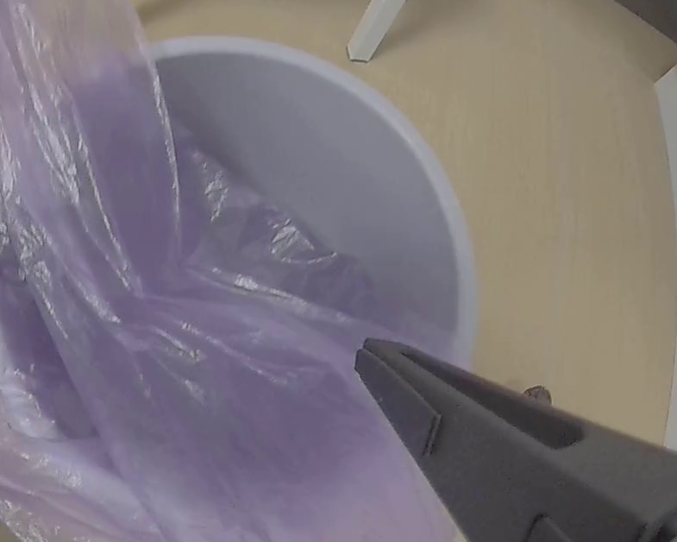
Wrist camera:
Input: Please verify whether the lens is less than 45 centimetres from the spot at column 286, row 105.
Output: yes
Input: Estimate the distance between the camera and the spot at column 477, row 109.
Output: approximately 60.4 centimetres
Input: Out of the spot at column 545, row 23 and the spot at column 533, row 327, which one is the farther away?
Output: the spot at column 545, row 23
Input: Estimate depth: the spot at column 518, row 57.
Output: approximately 67.2 centimetres
